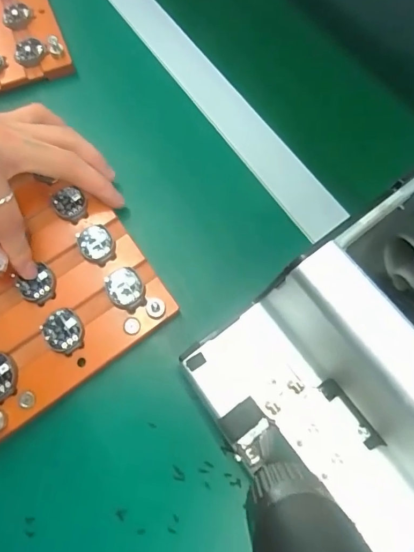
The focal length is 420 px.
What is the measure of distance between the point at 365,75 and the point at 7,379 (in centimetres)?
60.9

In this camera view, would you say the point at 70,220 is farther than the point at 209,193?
No

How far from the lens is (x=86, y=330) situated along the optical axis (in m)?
0.298

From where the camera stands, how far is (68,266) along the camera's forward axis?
0.308 m

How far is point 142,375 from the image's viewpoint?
1.029ft

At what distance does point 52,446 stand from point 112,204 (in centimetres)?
16.8

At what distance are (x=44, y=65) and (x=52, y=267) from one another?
0.192m

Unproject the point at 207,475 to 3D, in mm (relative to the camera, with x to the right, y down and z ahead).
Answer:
(-3, 119, 300)

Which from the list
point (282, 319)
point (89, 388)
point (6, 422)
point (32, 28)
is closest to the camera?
point (282, 319)

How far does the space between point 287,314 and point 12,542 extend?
0.215 metres

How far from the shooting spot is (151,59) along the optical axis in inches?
15.01

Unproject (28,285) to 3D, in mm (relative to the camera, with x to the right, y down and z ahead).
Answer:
(-127, 5, 295)

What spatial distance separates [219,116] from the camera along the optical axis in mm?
365

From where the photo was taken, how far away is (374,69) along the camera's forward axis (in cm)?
60.2

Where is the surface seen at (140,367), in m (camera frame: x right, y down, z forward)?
(-0.049, 0.060, 0.314)

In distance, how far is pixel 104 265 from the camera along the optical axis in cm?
30.9

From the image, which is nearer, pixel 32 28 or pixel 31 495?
pixel 31 495

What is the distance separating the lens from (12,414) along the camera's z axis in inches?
11.11

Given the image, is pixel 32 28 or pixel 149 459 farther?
pixel 32 28

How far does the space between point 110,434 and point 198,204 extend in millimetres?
185

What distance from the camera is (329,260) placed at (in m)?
0.186

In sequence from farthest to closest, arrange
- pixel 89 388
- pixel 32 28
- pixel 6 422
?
pixel 32 28, pixel 89 388, pixel 6 422

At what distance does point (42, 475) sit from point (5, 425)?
0.138 ft
